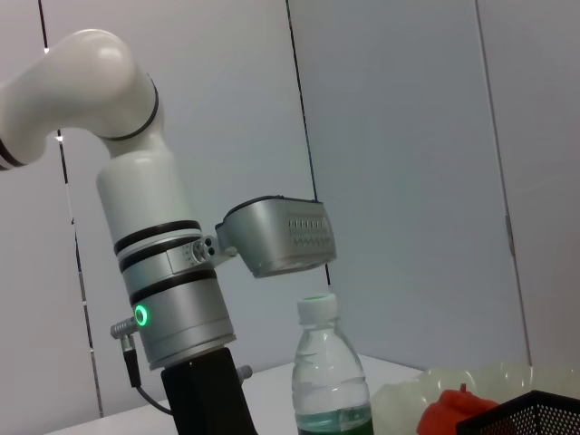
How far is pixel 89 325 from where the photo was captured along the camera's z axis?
828 mm

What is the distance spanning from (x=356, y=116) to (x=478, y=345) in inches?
15.04

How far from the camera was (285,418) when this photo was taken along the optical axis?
2.225ft

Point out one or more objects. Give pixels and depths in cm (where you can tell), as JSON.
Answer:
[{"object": "orange", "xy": [450, 411], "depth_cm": 48.4}, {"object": "water bottle", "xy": [331, 381]}]

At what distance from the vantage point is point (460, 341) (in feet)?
2.398

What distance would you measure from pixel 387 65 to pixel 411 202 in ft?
0.648

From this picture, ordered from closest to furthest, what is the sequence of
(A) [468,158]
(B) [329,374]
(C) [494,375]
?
1. (B) [329,374]
2. (C) [494,375]
3. (A) [468,158]

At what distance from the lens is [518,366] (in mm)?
583

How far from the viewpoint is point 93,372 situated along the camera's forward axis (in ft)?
2.710

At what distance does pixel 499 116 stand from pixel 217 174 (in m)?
0.462

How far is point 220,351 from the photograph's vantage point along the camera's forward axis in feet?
1.107

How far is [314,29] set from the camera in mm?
927

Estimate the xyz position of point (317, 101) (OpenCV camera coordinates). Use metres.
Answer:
(0.037, -0.201, 0.943)

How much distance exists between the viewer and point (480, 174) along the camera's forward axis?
66.4 centimetres

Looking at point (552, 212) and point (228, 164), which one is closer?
point (552, 212)

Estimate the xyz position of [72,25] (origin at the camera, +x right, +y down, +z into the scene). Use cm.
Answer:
(-33.7, -29.0, 83.3)

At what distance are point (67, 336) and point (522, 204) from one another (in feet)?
2.126

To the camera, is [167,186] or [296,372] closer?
[167,186]
